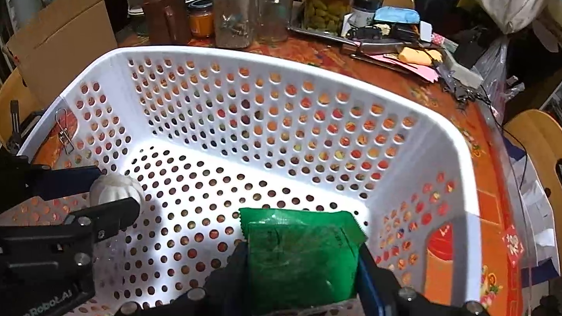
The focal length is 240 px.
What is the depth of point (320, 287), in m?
0.098
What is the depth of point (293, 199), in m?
0.219
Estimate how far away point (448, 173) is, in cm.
12.4
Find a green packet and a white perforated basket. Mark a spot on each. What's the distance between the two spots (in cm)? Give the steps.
Green packet: pixel (301, 260), depth ≈ 10.4 cm
White perforated basket: pixel (241, 55), depth ≈ 14.0 cm
Offset across the image ≈ 12.7 cm
Depth offset = 14.0 - 10.4 = 3.6 cm
Total distance = √(offset across the image² + depth offset²) = √(12.7² + 3.6²) = 13.2 cm
